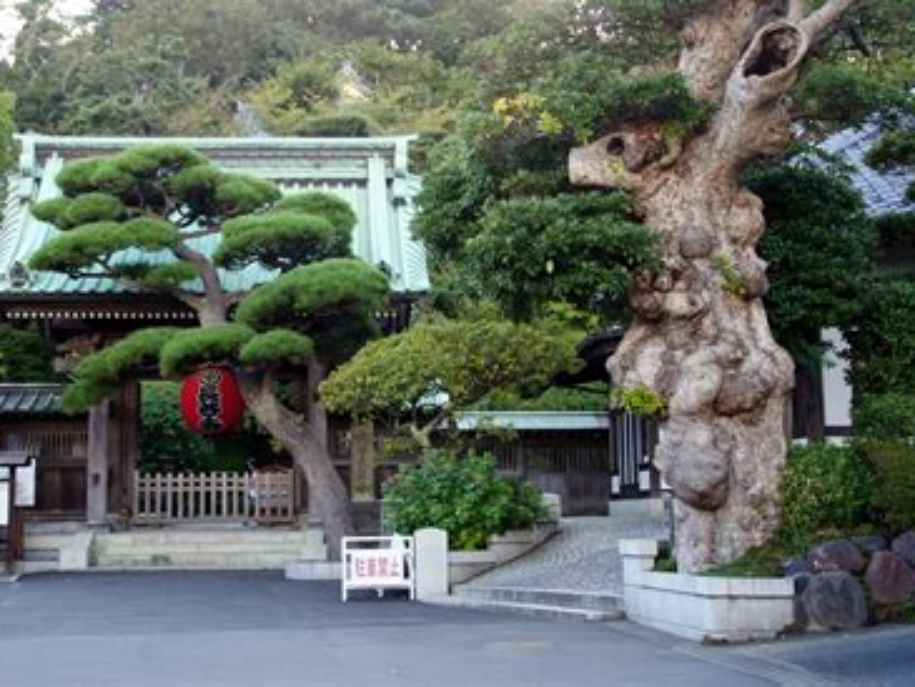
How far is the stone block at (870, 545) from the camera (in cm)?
1123.0
